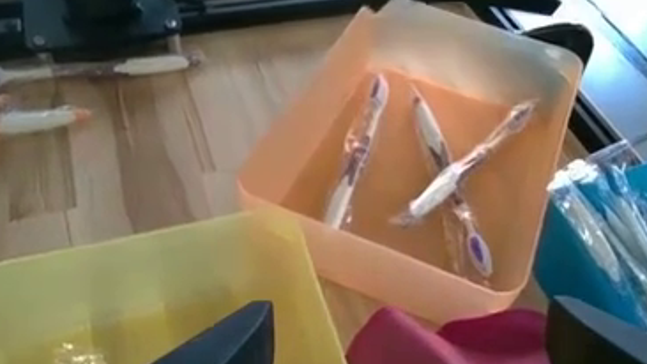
- Which side should the gripper move toward to decrease its distance from the blue bin at x=639, y=264?
= right
- Which direction, right or left, gets the orange bin at x=419, y=168 over to the blue bin at x=639, y=264?
= right
- is the orange bin at x=419, y=168 down or up from the blue bin at x=639, y=264 in the frame
= up
